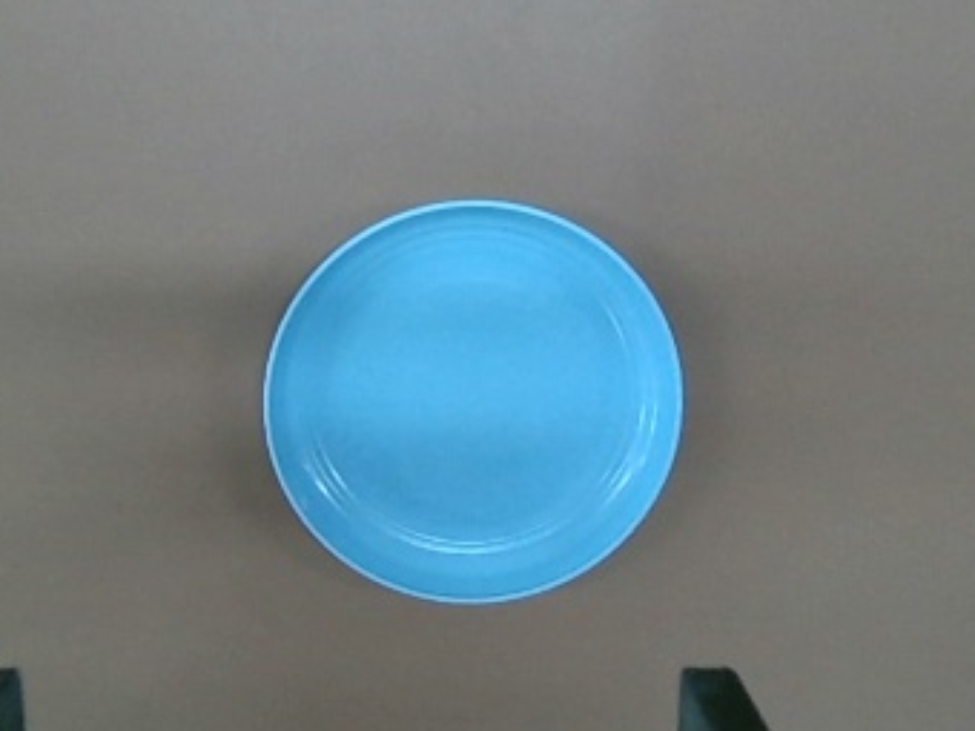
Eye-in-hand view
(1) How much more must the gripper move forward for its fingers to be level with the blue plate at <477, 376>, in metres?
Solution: about 0.372 metres
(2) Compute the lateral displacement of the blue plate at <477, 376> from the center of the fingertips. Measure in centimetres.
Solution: 3.5 centimetres right
